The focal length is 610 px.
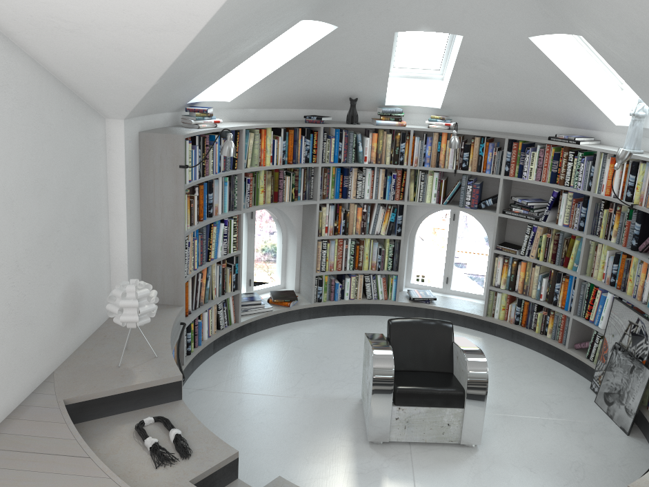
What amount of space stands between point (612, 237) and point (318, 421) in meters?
2.93

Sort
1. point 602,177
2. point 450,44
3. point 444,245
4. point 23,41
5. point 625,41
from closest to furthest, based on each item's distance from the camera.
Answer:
point 23,41
point 625,41
point 602,177
point 450,44
point 444,245

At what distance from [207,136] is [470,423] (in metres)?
3.01

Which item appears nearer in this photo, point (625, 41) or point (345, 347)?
point (625, 41)

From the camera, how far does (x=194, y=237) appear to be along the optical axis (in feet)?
16.6

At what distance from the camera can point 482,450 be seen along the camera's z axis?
445cm

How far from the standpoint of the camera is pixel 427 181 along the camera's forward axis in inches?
248

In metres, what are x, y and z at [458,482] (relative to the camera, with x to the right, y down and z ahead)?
(0.89, 1.57, 4.10)

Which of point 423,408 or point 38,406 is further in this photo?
point 423,408

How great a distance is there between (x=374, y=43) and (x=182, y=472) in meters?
3.69

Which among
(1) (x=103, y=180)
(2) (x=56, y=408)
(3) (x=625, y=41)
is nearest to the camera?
(2) (x=56, y=408)

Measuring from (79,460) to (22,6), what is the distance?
2.14m

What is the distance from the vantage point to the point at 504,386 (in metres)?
5.36

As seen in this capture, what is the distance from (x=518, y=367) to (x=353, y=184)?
2387 mm

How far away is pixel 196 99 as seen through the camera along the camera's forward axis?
508 cm

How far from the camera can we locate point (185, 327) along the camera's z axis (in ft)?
16.4

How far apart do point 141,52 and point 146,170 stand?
5.44 ft

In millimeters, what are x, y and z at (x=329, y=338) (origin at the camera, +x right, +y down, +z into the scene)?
(48, 936, 6092)

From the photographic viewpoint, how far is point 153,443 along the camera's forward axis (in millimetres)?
3397

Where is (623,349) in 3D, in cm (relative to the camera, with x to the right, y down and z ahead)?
(240, 85, 492)

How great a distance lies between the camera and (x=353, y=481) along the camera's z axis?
4.05m

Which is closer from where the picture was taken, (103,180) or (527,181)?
(103,180)

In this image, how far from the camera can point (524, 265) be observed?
6018mm
